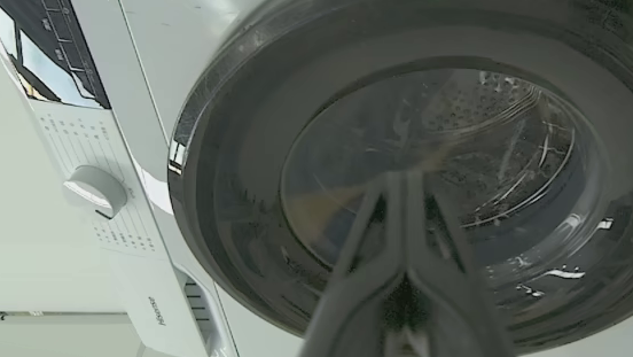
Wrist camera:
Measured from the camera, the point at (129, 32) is 45.3 centimeters away.
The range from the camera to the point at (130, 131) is 52.4 centimeters.
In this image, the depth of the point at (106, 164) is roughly 56.5 centimeters.
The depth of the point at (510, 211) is 59.1 centimeters.
